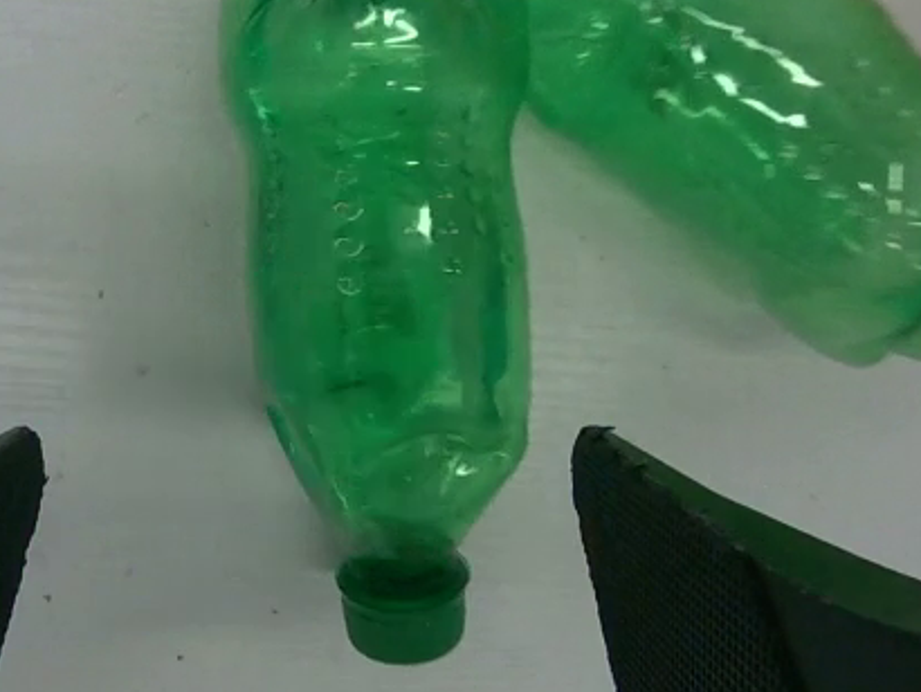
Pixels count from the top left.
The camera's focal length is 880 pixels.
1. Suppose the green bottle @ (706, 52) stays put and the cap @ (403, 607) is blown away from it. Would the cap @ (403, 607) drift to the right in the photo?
no
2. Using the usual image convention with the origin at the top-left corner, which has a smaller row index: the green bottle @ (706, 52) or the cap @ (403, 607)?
the green bottle
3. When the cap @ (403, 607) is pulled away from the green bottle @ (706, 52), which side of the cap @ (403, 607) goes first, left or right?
left
